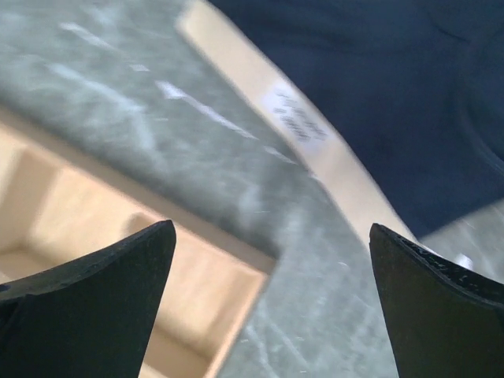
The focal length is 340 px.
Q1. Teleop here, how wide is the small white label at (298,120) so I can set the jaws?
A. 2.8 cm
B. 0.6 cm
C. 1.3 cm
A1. A

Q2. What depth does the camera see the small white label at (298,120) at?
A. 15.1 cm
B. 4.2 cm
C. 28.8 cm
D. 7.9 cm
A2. C

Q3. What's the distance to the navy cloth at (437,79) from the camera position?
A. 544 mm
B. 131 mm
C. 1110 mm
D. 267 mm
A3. D

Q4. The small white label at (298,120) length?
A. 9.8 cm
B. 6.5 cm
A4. B

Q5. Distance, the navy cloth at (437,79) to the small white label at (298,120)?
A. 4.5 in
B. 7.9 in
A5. A

